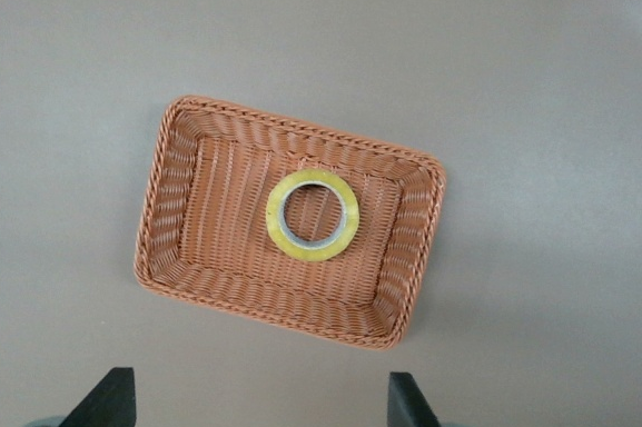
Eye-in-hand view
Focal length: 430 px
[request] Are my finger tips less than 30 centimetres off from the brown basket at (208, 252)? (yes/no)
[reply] no
